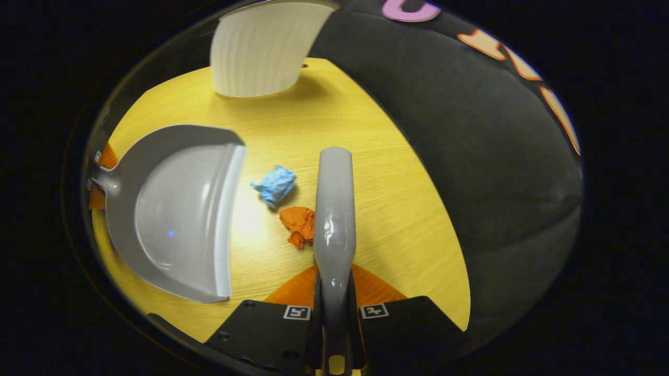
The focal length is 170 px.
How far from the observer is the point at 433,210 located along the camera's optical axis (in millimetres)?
235

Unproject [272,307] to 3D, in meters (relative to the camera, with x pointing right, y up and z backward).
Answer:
(-0.034, -0.071, -0.065)

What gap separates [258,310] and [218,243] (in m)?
0.115

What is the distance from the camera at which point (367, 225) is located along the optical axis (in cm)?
19.0

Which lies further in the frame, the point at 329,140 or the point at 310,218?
the point at 329,140

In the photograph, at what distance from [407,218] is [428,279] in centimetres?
10.8

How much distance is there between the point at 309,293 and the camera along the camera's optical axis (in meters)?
0.088

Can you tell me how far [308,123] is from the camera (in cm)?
24.0

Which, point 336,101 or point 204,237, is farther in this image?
point 336,101

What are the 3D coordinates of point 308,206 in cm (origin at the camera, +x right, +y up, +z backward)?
(-3.0, -1.8, -18.3)

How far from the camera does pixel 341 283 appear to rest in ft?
0.322

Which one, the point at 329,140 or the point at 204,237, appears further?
the point at 329,140

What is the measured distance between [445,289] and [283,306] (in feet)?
0.802

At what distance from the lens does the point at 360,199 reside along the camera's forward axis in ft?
0.669

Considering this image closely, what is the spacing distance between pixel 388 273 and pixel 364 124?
272 millimetres

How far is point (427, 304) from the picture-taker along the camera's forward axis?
6.0 centimetres

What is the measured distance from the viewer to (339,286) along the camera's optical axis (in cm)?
9.7

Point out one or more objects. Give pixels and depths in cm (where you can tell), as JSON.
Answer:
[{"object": "blue paper", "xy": [275, 185], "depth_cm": 15.7}, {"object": "broom", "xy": [334, 219], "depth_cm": 11.7}, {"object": "black cloth wall", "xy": [470, 156]}, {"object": "orange paper", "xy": [299, 224], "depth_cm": 15.0}]
